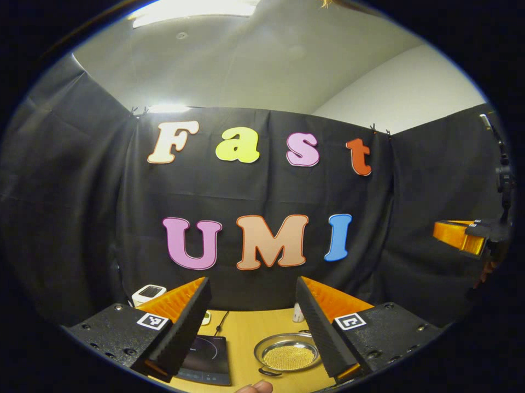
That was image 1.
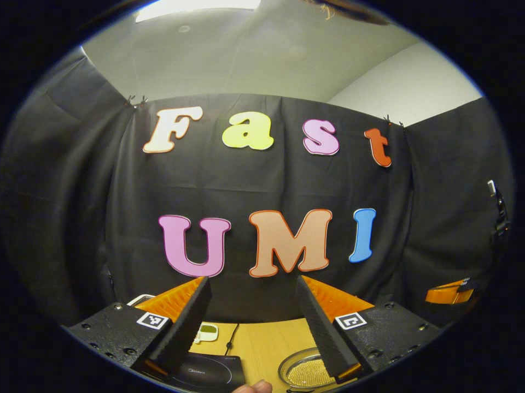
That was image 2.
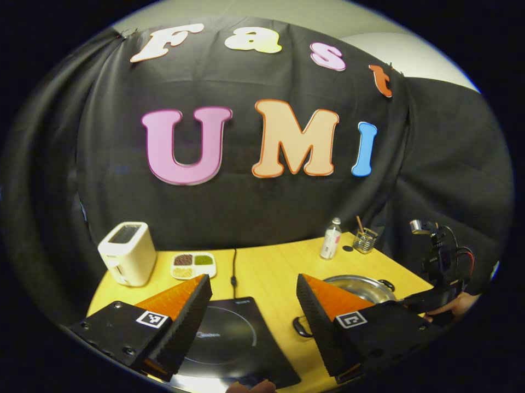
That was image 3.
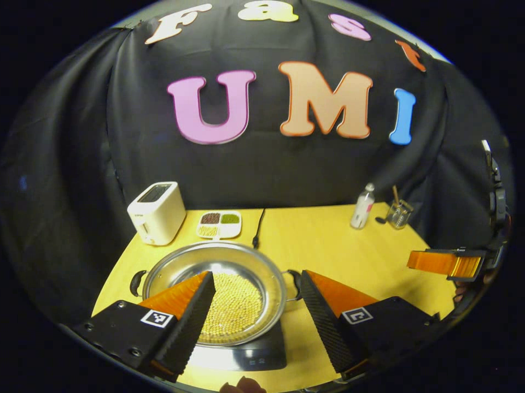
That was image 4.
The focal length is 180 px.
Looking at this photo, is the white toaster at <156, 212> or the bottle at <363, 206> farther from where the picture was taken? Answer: It would be the bottle.
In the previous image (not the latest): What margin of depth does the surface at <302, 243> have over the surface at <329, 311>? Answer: Approximately 66.0cm.
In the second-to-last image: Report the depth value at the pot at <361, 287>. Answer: About 37.7cm.
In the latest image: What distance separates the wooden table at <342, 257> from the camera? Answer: 45.3cm from the camera.
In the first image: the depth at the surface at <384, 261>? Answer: Estimated at 78.4cm.
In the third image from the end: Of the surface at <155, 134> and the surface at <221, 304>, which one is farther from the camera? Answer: That's the surface at <155, 134>.
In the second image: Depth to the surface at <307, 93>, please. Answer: 188.3cm.
